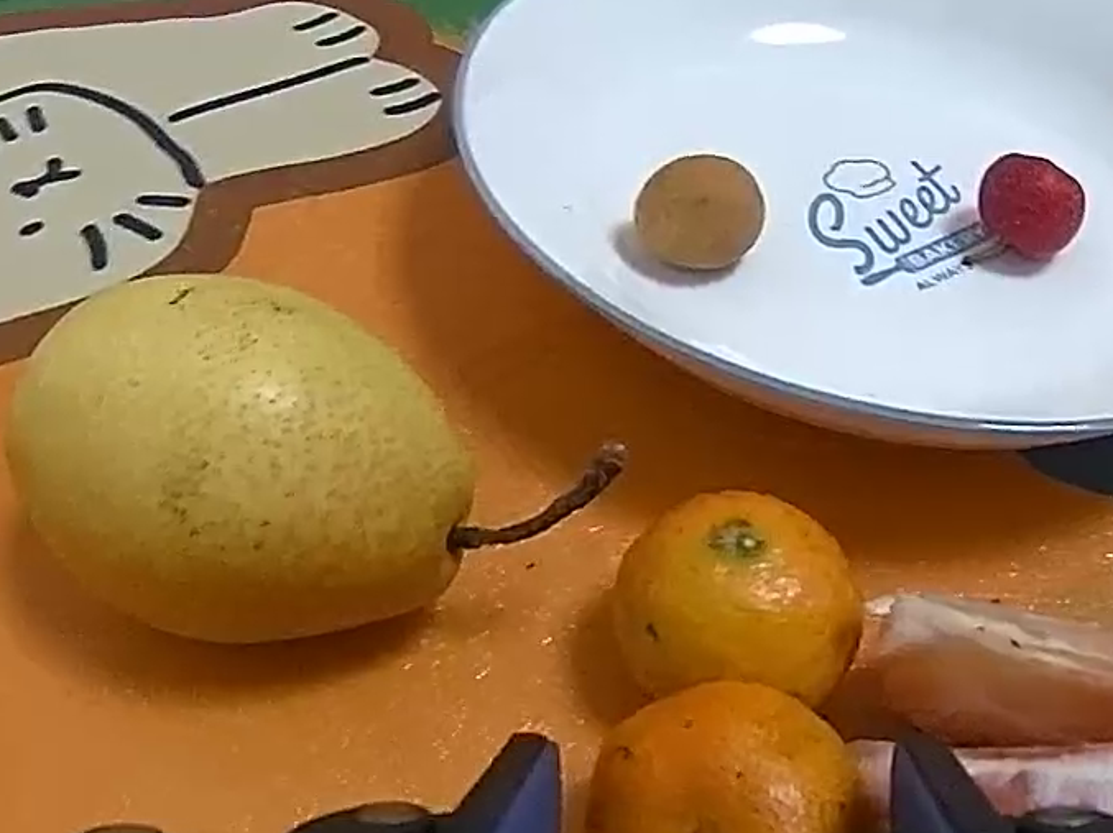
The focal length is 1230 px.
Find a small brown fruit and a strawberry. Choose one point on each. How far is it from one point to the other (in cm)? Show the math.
Small brown fruit: pixel (701, 209), depth ~ 26.0 cm
Strawberry: pixel (1029, 202), depth ~ 27.3 cm
Offset in the image plane ~ 7.6 cm
Depth offset = 27.3 - 26.0 = 1.3 cm
Distance = sqrt(offset in the image plane**2 + depth offset**2) = sqrt(7.6**2 + 1.3**2) = 7.7 cm
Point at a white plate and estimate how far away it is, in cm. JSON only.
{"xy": [865, 61], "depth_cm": 33.1}
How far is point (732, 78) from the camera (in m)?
0.319
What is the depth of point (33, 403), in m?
0.176
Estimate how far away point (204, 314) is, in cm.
18.0
